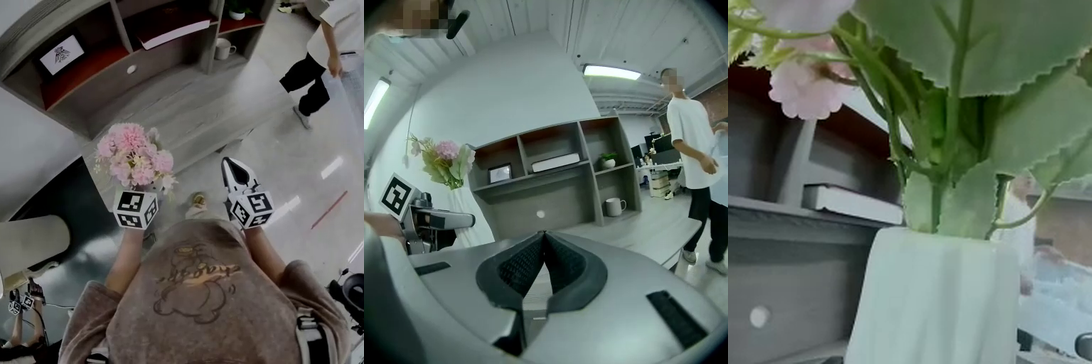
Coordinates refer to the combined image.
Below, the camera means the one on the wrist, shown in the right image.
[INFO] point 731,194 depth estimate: 343 mm
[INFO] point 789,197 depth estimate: 334 mm
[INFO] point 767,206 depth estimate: 285 mm
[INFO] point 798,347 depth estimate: 388 mm
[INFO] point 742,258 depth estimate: 338 mm
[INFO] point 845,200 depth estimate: 382 mm
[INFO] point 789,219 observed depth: 418 mm
